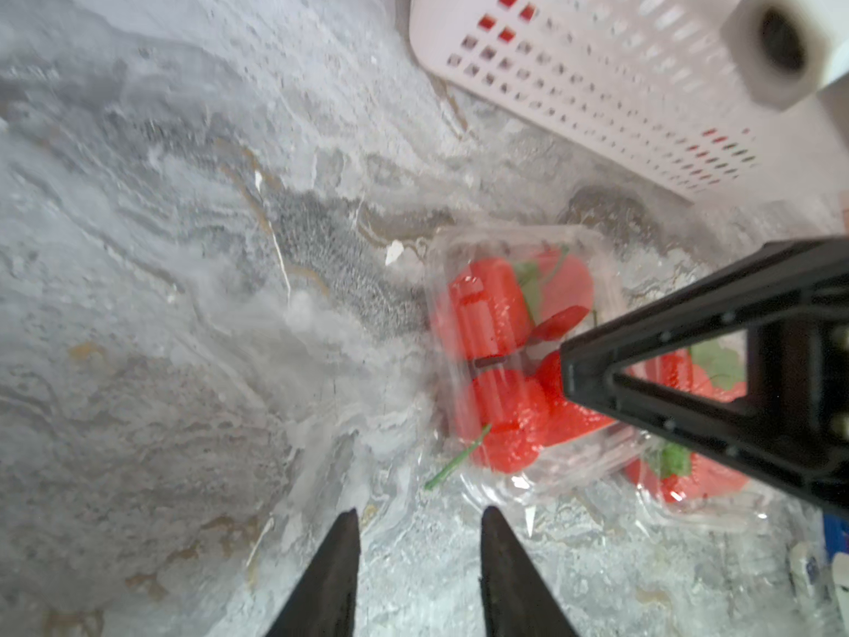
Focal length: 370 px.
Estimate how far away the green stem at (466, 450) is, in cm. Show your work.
Real span ≈ 3.8 cm
Endpoints: (427, 490), (490, 427)
Span in the image = √((490 − 427)² + (490 − 427)²) = 89 px
Distance = focal length × real span ÷ span in the image = 370 × 3.8 ÷ 89 = 15.8 cm
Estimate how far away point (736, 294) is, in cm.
9.8
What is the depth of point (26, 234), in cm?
11.4
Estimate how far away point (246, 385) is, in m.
0.133
